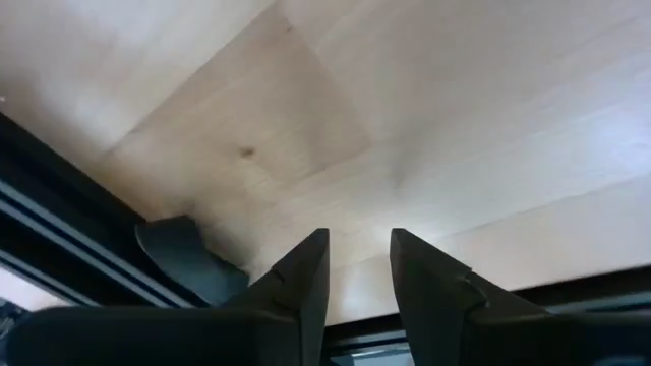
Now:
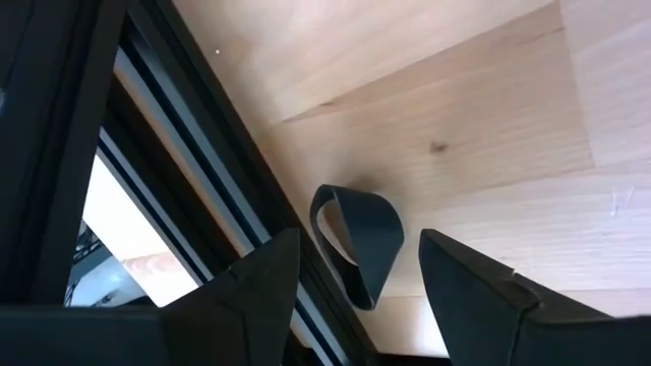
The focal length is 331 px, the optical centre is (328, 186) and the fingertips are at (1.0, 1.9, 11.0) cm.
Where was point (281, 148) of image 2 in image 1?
[117, 176]
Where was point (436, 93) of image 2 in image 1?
[222, 102]
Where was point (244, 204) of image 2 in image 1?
[82, 237]
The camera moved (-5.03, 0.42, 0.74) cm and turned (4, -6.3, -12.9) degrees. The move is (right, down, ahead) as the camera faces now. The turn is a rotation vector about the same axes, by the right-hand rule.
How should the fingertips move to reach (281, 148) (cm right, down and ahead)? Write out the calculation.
In image 1: (117, 176)
Lens distortion: small
Without the rotation = (117, 176) rotated by (-4, 6.3, 12.9) degrees = (170, 159)
Disparity in x = 170 - 281 = -111 px
Pixels from centre = 170 - 328 = -158 px
Depth = (focal length * move right - pixels from centre * move ahead) / disparity = (331 * (-5.03) - (-158) * 0.74) / (-111) = (-1664.93 - (-116.92)) / (-111) = -1548.01 / (-111) = 13.9 cm
Right of the camera = (x - centre x) * depth / focal length = (281 - 328) * 13.9 / 331 = -2.0 cm
Down from the camera = (y - centre y) * depth / focal length = (148 - 186) * 13.9 / 331 = -1.6 cm
Offset = (right, down, depth) - fingertips = (-2.0, -1.6, 13.9) - (1.0, 1.9, 11.0) = (-3.0, -3.5, 2.9) cm
Between the fingers? no
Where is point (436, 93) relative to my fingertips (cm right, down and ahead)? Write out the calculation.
In image 1: (222, 102)
Lens distortion: small
Without the rotation = (222, 102) rotated by (-4, 6.3, 12.9) degrees = (280, 111)
Disparity in x = 280 - 436 = -156 px
Pixels from centre = 280 - 328 = -48 px
Depth = (focal length * move right - pixels from centre * move ahead) / disparity = (331 * (-5.03) - (-48) * 0.74) / (-156) = (-1664.93 - (-35.52)) / (-156) = -1629.41 / (-156) = 10.4 cm
Right of the camera = (x - centre x) * depth / focal length = (436 - 328) * 10.4 / 331 = 3.4 cm
Down from the camera = (y - centre y) * depth / focal length = (93 - 186) * 10.4 / 331 = -2.9 cm
Offset = (right, down, depth) - fingertips = (3.4, -2.9, 10.4) - (1.0, 1.9, 11.0) = (2.4, -4.8, -0.6) cm
Between the fingers? no
